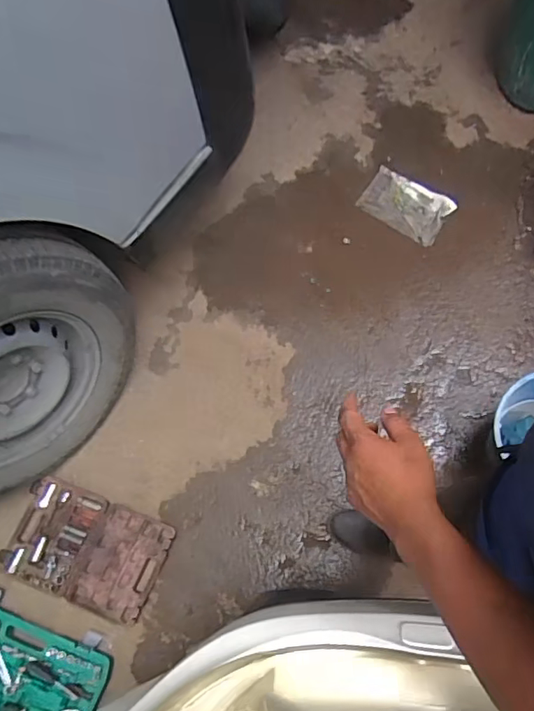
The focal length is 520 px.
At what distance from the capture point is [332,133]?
186.1 centimetres

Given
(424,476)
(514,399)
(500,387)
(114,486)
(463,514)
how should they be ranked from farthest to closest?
(114,486) > (500,387) > (463,514) > (514,399) > (424,476)

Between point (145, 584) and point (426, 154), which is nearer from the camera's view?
point (145, 584)

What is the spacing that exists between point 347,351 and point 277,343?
0.21 meters

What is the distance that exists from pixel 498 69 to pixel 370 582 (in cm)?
167.1

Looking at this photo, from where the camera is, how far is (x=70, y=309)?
127.7 cm

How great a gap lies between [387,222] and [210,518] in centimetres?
105.7

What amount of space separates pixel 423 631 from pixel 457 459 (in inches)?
32.91

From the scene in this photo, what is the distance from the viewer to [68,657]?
1289 mm

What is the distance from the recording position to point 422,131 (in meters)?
1.79

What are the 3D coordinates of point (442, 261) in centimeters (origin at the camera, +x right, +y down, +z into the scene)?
(55.0, -27.6, 160.4)

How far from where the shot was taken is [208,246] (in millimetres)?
1829

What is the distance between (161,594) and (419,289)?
1152mm

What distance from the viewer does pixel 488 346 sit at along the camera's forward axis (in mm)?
1465

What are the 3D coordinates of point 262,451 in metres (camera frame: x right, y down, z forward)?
(-0.005, 0.282, 1.449)

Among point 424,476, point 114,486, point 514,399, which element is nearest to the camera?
point 424,476

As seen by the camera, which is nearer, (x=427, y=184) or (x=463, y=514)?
(x=463, y=514)

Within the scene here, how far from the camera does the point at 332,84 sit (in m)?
1.94

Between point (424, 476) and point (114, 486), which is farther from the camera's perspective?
point (114, 486)

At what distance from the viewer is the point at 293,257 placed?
5.536 feet

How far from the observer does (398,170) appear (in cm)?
176.6

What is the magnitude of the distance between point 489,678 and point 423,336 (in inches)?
49.42

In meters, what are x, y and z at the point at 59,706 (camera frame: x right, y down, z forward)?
(-0.517, 0.886, 1.246)
